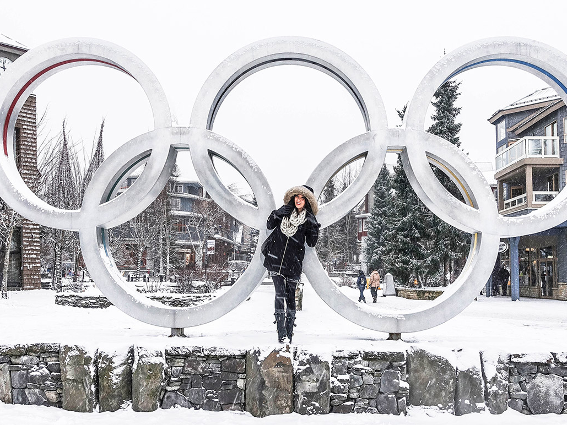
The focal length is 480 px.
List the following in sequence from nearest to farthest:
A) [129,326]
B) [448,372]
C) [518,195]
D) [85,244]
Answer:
[448,372] → [85,244] → [129,326] → [518,195]

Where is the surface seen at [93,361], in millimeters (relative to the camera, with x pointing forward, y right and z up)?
(5295, -2092, -1642)

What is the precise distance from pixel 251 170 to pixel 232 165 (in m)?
0.31

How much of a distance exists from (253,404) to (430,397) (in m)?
1.92

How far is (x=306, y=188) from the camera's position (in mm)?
5638

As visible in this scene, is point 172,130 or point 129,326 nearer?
point 172,130

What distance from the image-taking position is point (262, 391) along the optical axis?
5132 millimetres

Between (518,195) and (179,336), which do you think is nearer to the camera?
(179,336)

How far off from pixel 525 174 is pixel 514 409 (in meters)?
18.6

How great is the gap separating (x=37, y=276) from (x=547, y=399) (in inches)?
851

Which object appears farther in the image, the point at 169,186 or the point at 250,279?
the point at 169,186

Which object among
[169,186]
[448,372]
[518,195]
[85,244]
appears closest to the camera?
[448,372]

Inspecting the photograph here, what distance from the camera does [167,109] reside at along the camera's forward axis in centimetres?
614

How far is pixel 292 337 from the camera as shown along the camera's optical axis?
18.3 feet

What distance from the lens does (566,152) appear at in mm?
21417

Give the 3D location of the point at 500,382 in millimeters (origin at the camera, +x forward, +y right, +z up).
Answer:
(5112, 2346, -1847)

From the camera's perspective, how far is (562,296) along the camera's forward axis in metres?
20.8

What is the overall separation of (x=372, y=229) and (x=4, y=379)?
3012 cm

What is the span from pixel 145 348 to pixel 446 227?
63.8ft

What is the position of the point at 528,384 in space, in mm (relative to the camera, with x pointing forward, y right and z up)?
(5128, 2668, -1874)

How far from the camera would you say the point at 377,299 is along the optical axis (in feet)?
64.5

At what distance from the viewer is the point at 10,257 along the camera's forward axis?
2117 centimetres

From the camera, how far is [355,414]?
16.8 ft
